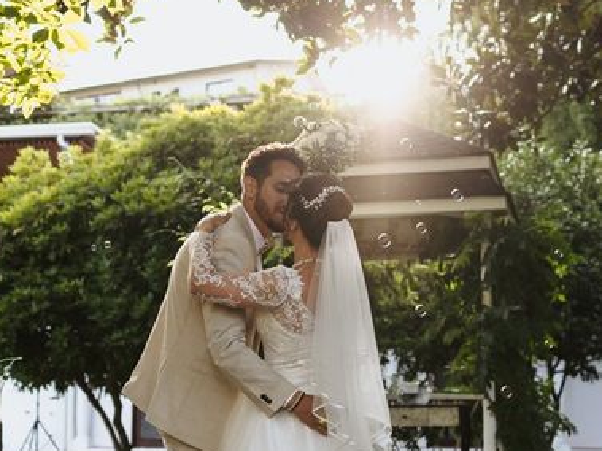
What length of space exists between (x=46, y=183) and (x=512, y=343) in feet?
28.9

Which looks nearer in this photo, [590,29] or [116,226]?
[590,29]

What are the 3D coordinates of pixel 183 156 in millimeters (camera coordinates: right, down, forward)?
(-1596, -935, 15224)

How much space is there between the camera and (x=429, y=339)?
9.19 m

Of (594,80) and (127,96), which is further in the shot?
(127,96)

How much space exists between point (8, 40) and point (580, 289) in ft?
39.4

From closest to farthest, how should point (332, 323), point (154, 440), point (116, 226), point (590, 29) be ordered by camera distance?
point (332, 323) < point (590, 29) < point (116, 226) < point (154, 440)

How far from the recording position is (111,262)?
1414 cm

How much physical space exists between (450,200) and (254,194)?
4.11 metres

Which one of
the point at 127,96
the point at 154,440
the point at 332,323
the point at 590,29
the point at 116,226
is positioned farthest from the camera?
the point at 127,96

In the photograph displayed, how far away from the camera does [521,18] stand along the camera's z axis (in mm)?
7944

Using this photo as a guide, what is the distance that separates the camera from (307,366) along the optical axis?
4.24 meters

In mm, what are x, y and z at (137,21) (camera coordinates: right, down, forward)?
(-904, -1128, 6235)

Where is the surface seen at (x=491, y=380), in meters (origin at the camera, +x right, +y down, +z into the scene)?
(1.49, 1.21, 8.59)

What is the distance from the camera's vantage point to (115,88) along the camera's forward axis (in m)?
46.0

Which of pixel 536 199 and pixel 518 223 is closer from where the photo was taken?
pixel 518 223

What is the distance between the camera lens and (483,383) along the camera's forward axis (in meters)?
8.51

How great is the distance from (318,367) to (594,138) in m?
18.8

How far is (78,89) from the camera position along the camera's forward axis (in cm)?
4593

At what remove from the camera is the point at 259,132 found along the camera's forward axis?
48.6ft

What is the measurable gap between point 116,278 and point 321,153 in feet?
32.1

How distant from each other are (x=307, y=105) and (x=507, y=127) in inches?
257

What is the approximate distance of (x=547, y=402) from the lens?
29.6 feet
